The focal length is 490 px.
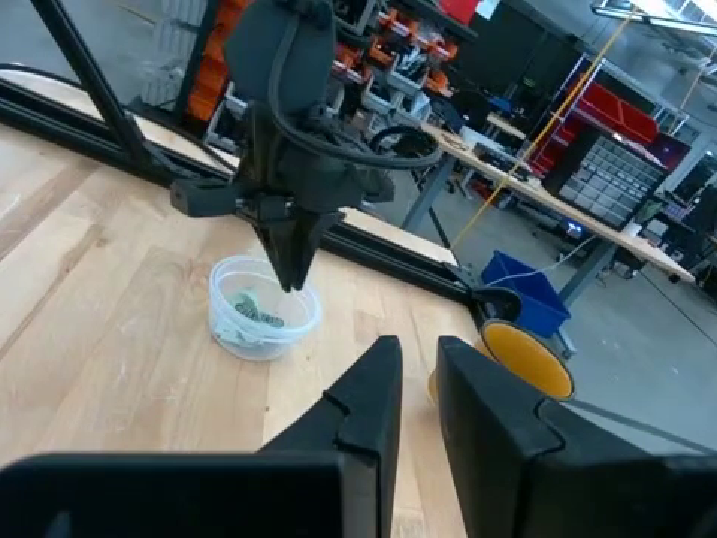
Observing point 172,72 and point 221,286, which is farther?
point 172,72

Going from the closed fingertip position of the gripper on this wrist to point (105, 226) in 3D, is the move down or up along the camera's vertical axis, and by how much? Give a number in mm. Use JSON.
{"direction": "up", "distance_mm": 62}

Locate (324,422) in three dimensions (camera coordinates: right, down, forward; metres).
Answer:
(-0.005, 0.021, 0.066)

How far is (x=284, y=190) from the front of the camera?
359mm

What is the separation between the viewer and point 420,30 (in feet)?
6.49

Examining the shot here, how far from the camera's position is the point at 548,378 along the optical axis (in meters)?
0.49

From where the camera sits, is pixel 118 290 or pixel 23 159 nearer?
pixel 118 290

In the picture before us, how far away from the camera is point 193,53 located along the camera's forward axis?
2.28 m

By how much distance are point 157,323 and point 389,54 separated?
1.87 metres

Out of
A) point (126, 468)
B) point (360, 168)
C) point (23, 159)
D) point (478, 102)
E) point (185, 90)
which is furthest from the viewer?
point (478, 102)

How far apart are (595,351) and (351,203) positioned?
3283 mm

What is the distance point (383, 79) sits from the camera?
205.3 cm

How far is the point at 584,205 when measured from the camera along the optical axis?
252.5 centimetres

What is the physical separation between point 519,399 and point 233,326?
1.207 feet

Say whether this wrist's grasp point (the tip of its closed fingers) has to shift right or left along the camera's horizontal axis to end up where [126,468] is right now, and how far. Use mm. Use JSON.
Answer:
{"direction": "left", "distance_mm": 30}

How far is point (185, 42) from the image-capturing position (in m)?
2.30

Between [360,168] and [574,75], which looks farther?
[574,75]

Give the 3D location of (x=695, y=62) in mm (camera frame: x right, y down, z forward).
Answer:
(3514, -2159, 4907)

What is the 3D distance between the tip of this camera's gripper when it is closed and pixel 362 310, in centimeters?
48.5

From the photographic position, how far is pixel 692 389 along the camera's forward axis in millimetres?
3456

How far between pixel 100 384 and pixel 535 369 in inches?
15.96

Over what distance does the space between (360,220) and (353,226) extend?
59mm

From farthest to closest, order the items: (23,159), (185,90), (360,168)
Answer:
(185,90), (23,159), (360,168)

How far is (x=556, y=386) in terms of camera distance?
0.47 meters

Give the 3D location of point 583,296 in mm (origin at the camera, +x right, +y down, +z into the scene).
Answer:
(1899, 234, 4016)

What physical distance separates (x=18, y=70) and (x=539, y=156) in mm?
2891

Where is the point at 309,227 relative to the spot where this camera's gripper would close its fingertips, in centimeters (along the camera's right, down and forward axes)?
(-5.2, -5.2, 28.5)
